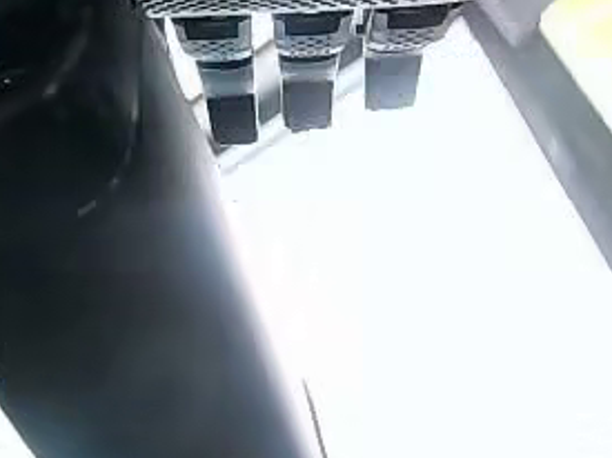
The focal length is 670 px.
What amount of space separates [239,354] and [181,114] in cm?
3.0

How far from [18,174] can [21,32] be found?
0.012m

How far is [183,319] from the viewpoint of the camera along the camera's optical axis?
0.074 metres

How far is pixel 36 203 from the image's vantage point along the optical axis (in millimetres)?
59

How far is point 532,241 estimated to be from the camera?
43.87 inches

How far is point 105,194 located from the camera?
6.1 cm

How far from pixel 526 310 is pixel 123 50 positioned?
42.96 inches

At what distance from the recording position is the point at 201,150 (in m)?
0.074

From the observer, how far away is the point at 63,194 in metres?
0.059

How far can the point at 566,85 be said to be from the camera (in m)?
1.150

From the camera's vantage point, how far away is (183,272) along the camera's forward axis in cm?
7.1

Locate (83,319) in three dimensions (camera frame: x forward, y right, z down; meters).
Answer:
(0.068, -0.023, 0.009)

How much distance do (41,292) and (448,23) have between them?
0.341ft

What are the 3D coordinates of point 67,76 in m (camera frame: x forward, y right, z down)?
(0.054, -0.020, -0.013)

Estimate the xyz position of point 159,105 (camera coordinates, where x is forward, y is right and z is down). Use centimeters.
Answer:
(6.3, -1.4, -1.2)

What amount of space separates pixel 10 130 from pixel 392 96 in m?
0.120

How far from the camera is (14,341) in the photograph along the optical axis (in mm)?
67

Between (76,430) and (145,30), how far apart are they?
0.151 feet
